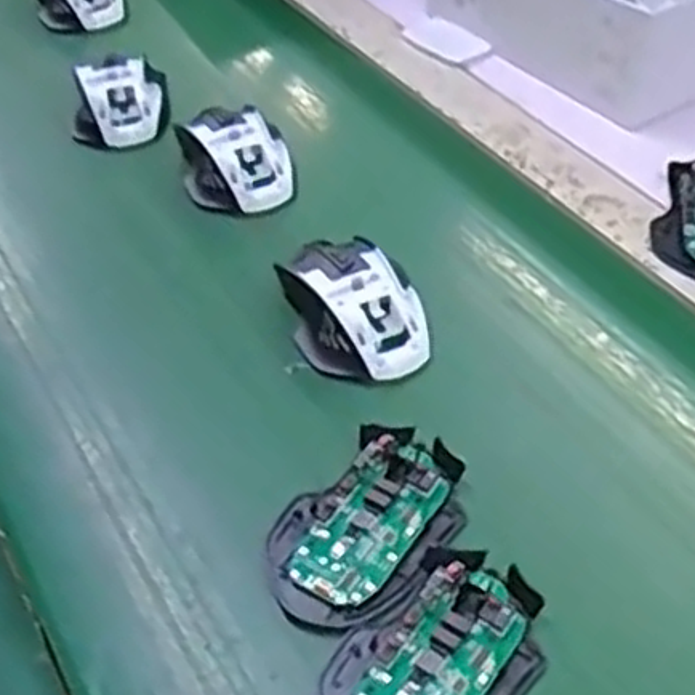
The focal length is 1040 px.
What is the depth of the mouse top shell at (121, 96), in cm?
76.9
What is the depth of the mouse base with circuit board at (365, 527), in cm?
50.0
